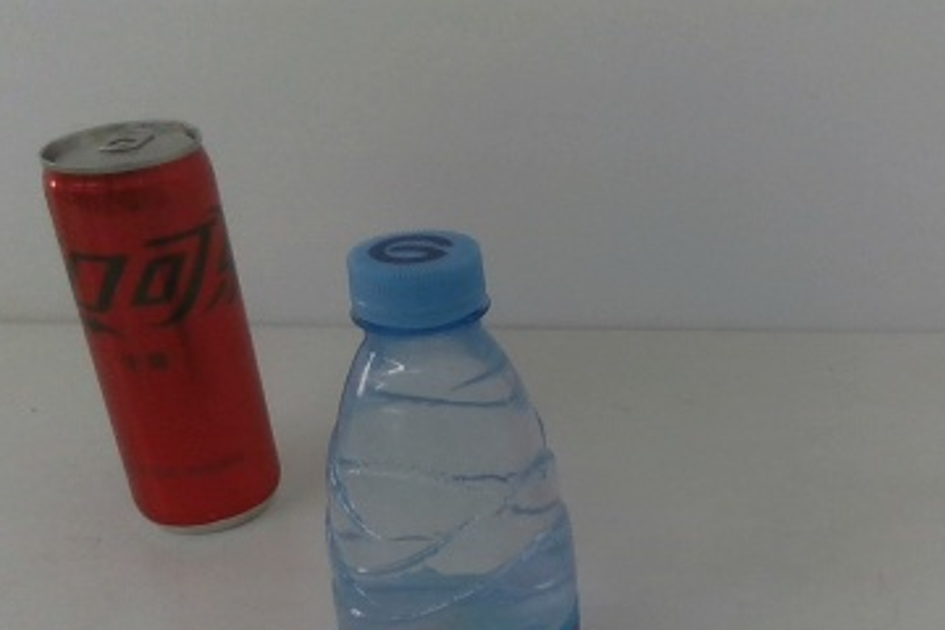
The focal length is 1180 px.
The span of the can from edge to edge is 2 in.
The length of the can is about 6 in.
From the lens, the can is about 17 in away.
